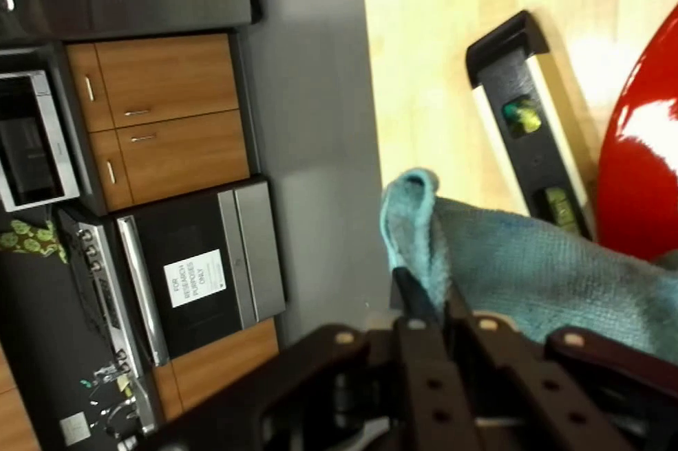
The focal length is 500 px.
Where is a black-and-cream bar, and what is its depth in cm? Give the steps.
Position in the image: (532, 130)
Endpoints: (492, 149), (575, 118)
Apparent span = sqrt((575 - 492)**2 + (149 - 118)**2) = 89 px
Real span ~ 4.6 cm
Depth = focal length * real span / apparent span = 500 * 4.6 / 89 = 25.8 cm
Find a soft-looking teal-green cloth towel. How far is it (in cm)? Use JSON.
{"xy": [553, 278], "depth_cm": 17.6}
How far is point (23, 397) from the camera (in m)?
2.62
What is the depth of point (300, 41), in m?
1.99
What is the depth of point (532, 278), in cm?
17.7
